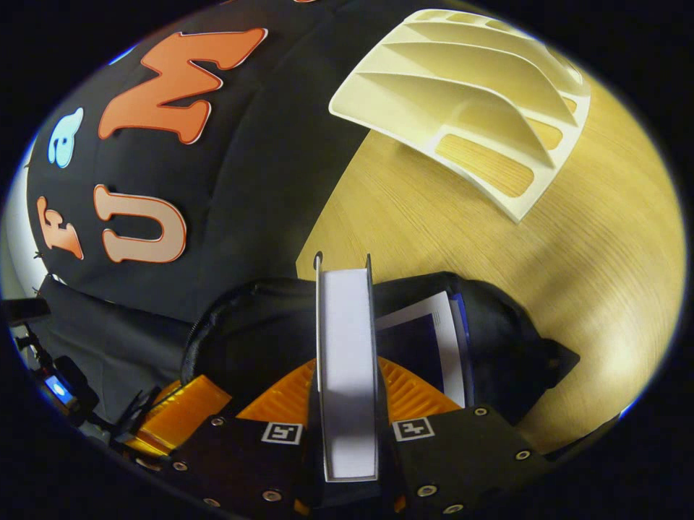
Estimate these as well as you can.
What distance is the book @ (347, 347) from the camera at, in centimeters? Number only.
11.8
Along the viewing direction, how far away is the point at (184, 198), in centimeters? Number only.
43.8
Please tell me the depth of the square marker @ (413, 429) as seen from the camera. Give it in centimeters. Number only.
5.8
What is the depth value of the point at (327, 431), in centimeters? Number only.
8.8
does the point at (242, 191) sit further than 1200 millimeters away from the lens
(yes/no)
no
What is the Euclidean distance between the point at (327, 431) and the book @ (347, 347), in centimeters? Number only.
5.6
